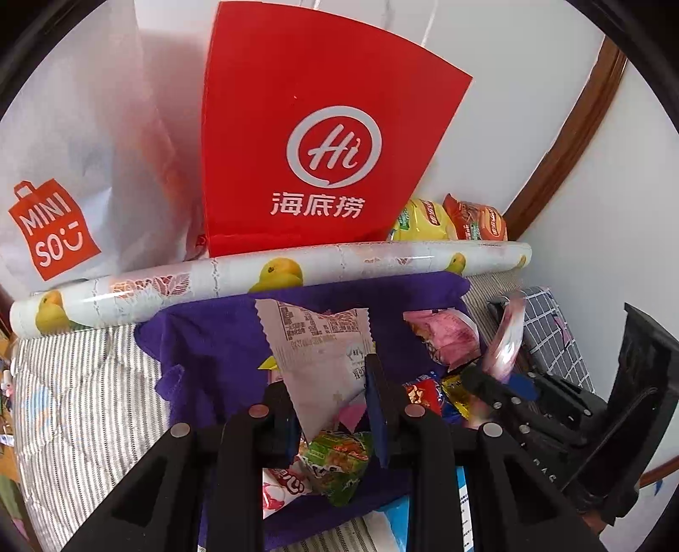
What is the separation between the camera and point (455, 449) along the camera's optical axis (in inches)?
2.42

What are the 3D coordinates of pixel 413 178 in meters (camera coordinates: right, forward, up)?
(0.084, 0.254, 0.126)

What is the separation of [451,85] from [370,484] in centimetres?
35.8

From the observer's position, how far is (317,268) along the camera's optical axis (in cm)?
24.8

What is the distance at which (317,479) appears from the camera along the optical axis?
153 millimetres

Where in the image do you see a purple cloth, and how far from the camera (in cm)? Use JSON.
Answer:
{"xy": [203, 339], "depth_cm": 20.9}

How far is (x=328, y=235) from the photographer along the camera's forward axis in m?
0.289

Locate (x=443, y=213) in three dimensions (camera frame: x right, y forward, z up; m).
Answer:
(0.189, 0.413, 0.143)

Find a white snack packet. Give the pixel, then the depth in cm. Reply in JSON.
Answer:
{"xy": [316, 352], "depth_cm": 9.9}

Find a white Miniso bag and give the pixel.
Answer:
[55,191]

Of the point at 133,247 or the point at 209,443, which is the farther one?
the point at 133,247

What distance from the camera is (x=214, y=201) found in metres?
0.206

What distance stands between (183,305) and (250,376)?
0.086 m

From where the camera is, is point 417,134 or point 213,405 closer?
point 213,405

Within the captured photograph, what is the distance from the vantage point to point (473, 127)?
329 mm

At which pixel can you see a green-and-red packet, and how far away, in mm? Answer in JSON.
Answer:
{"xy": [339, 463], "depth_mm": 142}

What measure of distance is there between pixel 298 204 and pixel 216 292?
114mm

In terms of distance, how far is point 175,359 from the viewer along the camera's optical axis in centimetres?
17.3

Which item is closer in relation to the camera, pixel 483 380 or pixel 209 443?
pixel 209 443

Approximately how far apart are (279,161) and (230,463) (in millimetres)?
212

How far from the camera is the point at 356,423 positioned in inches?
6.20
